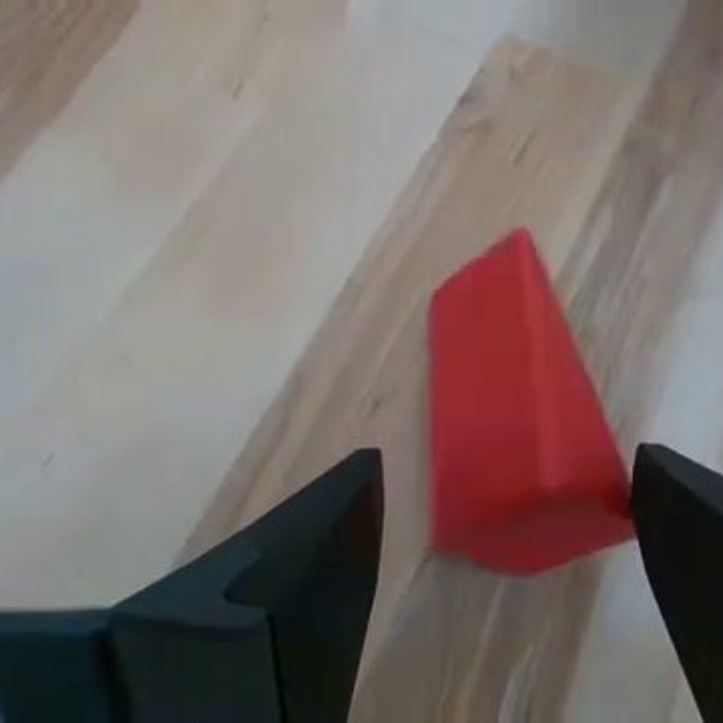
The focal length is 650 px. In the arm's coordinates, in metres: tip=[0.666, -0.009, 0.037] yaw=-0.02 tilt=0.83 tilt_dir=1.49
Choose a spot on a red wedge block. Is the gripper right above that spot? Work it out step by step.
Red wedge block: at (511, 404)
Spot straight below the gripper: (506, 478)
Error right in the image: about 0.002 m
Error up in the image: about 0.014 m
Image right, in the arm's axes = (cos(yaw), sin(yaw)) = (cos(-0.02), sin(-0.02)) = (1.000, -0.020)
Image up, in the arm's axes = (-sin(yaw), cos(yaw)) = (0.020, 1.000)
Move = error right * image right + error up * image up = 0.002 * (1.000, -0.020) + 0.014 * (0.020, 1.000) = (0.002, 0.014) m
Goal = tip + move = (0.666, -0.009) + (0.002, 0.014) = (0.668, 0.005) m
Length of the move = sqrt(0.002^2 + 0.014^2) = 0.014 m
Lined up (within 0.02 m)? 0.014 < 0.02, so yes
